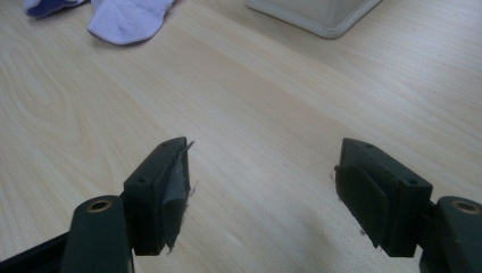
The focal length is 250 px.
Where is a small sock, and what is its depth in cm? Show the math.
Position in the image: (126, 22)
Edges: (90, 22), (163, 22)
Size in the image = 163 − 90 = 73 px
Physical size ≈ 6.7 cm
Depth = focal length × physical size ÷ size in the image = 250 × 6.7 ÷ 73 = 22.9 cm
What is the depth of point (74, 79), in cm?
20.7
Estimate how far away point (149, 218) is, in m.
0.06
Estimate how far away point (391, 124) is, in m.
0.15
